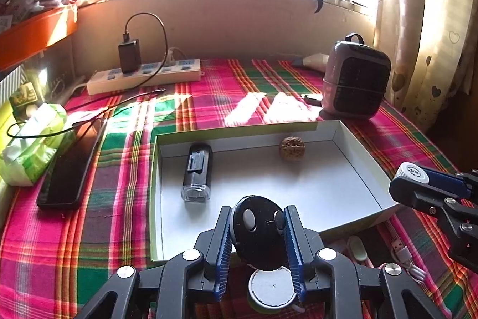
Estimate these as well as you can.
How far does the camera sit from the walnut at 292,146? Answer in cm. -> 25.2cm
Determine whether the walnut at 292,146 is narrower than 6.9cm. -> Yes
